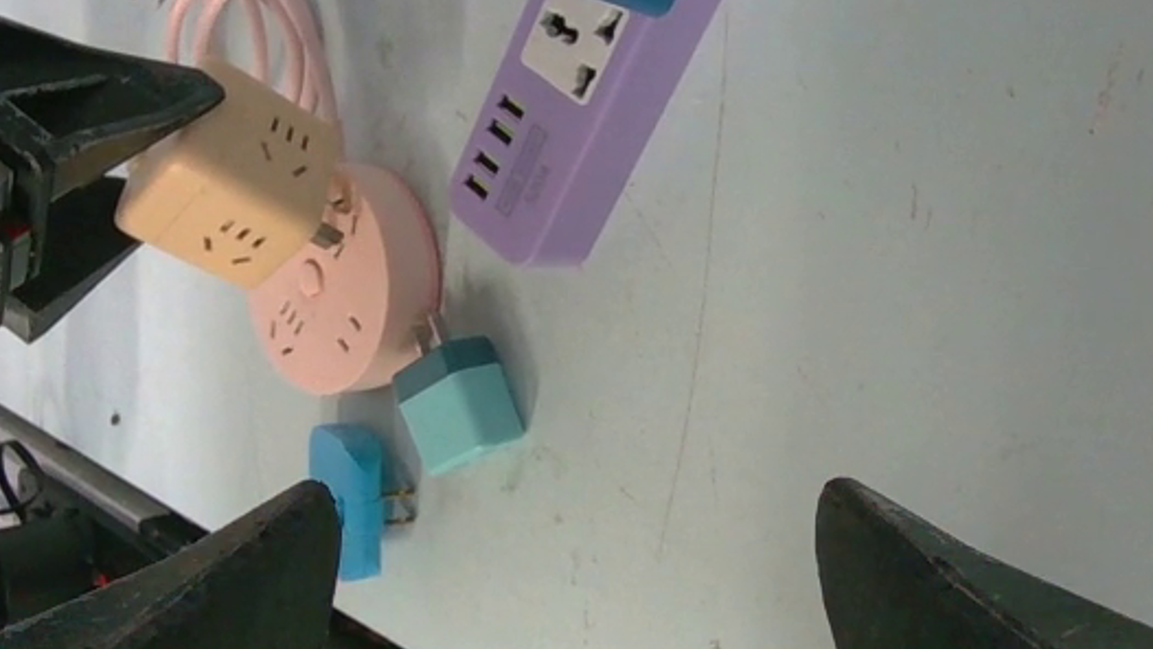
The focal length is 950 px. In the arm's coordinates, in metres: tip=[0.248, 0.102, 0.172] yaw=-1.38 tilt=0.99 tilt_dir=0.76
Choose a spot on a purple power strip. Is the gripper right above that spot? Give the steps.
Purple power strip: pixel (553, 150)
Where the gripper would land: (937, 393)
Error right in the picture ≈ -0.117 m
Error up in the picture ≈ 0.078 m
Picture right, in the arm's axes = (cos(yaw), sin(yaw)) = (cos(-1.38), sin(-1.38)) = (0.190, -0.982)
Picture up, in the arm's axes = (-sin(yaw), cos(yaw)) = (0.982, 0.190)
Move = error right × picture right + error up × picture up = -0.117 × (0.190, -0.982) + 0.078 × (0.982, 0.190) = (0.054, 0.130) m
Goal = tip + move = (0.248, 0.102) + (0.054, 0.130) = (0.302, 0.232) m
Distance to move = √(0.054² + 0.130²) = 0.141 m
Lined up (within 0.02 m)? 0.141 ≥ 0.02, so no
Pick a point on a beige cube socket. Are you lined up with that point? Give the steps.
Beige cube socket: pixel (231, 185)
Where the gripper would land: (937, 393)
Error right in the picture ≈ -0.211 m
Error up in the picture ≈ 0.068 m
Picture right, in the arm's axes = (cos(yaw), sin(yaw)) = (cos(-1.38), sin(-1.38)) = (0.190, -0.982)
Picture up, in the arm's axes = (-sin(yaw), cos(yaw)) = (0.982, 0.190)
Move = error right × picture right + error up × picture up = -0.211 × (0.190, -0.982) + 0.068 × (0.982, 0.190) = (0.027, 0.220) m
Goal = tip + move = (0.248, 0.102) + (0.027, 0.220) = (0.275, 0.322) m
Distance to move = √(0.027² + 0.220²) = 0.222 m
Lined up (within 0.02 m)? 0.222 ≥ 0.02, so no
